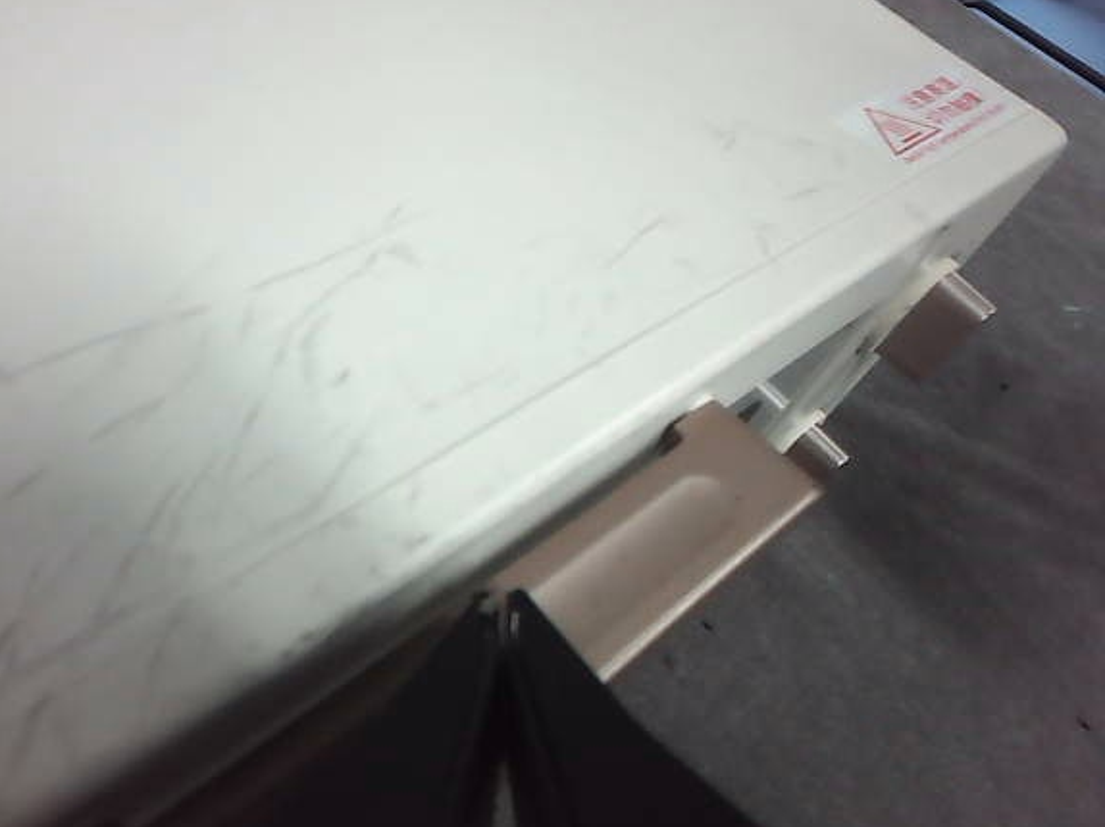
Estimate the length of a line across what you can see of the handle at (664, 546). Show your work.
True size ≈ 2.2 cm
Edge pixels: (616, 491), (705, 593)
Apparent size = √((705 − 616)² + (593 − 491)²) = 135 px
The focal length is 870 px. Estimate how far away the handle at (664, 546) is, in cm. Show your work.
Distance = focal length × true size ÷ apparent size = 870 × 2.2 ÷ 135 = 14.2 cm
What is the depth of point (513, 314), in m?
0.149
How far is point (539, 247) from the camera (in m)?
0.160
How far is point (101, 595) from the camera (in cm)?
10.8
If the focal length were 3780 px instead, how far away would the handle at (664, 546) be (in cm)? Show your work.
Distance = focal length × true size ÷ apparent size = 3780 × 2.2 ÷ 135 = 61.6 cm
